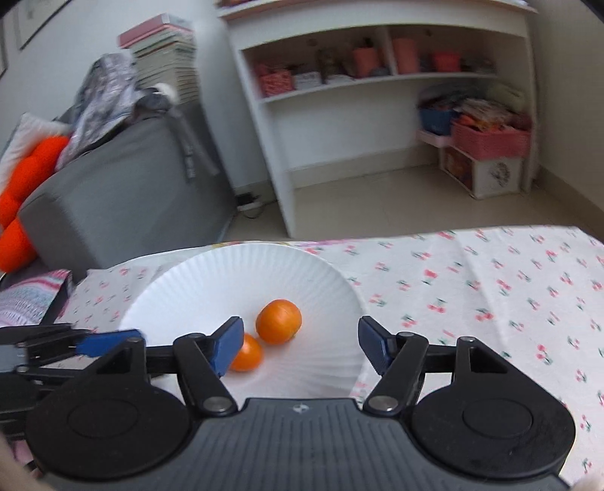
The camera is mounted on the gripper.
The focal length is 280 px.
1. What's the distance to the white paper plate at column 211, row 272 from the camera position in inches? Reply in plain English.
Looking through the camera, the white paper plate at column 211, row 272 is about 11 inches away.
2. From the white paper plate at column 211, row 272, how far is the spot at pixel column 447, row 246 in inches? Reply in plain English.
A string stretched from the white paper plate at column 211, row 272 to the spot at pixel column 447, row 246 would measure 10 inches.
3. I'd like the distance from the camera to the spot at pixel column 503, row 239. (Unit: inches) Reply in plain English.
The spot at pixel column 503, row 239 sits 10 inches from the camera.
4. Range to the spot at pixel column 112, row 279 in inches? Reply in plain English.
The distance between the lens and the spot at pixel column 112, row 279 is 15 inches.
5. What depth does the camera see the spot at pixel column 226, row 257 at in inches? Reply in plain English.
Seen from the camera, the spot at pixel column 226, row 257 lies at a depth of 11 inches.
6. what depth is the spot at pixel column 506, row 105 at
(Unit: inches) Reply in plain English.
The spot at pixel column 506, row 105 sits 27 inches from the camera.
